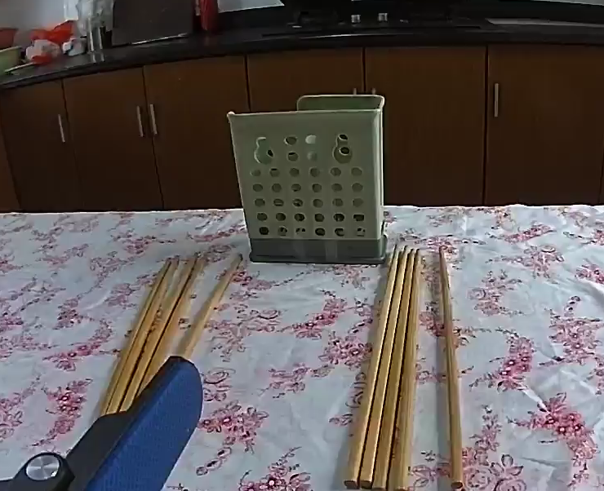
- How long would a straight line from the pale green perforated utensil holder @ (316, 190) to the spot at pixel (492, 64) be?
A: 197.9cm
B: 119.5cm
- B
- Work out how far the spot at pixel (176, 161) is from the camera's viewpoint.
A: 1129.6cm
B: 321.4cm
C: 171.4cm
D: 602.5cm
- C
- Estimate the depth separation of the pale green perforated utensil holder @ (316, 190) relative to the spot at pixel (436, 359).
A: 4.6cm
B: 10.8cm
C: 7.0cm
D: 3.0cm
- B
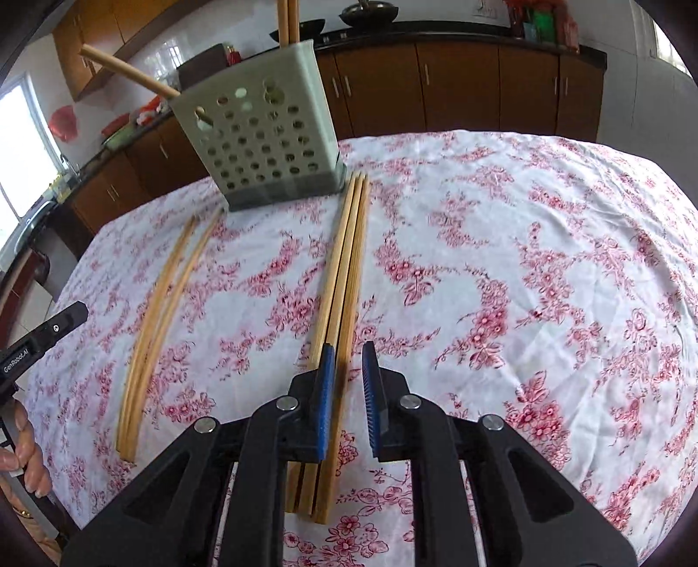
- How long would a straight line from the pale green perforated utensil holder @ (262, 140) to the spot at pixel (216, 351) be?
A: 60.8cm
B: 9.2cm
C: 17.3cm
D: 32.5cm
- C
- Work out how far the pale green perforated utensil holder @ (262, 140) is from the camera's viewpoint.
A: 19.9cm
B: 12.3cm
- A
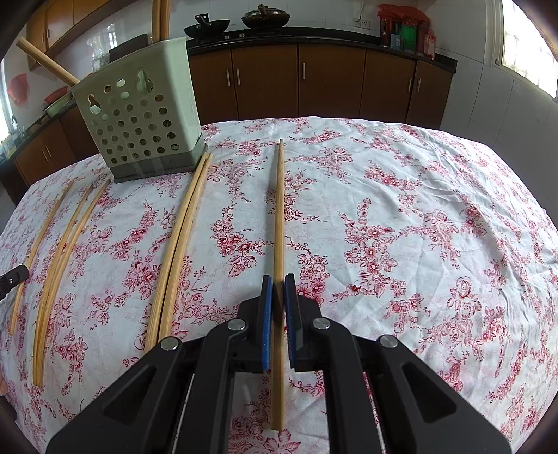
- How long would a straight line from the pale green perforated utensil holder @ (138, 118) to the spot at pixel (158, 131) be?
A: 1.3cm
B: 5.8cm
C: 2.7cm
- C
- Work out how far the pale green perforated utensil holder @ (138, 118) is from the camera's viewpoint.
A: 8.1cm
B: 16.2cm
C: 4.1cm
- B
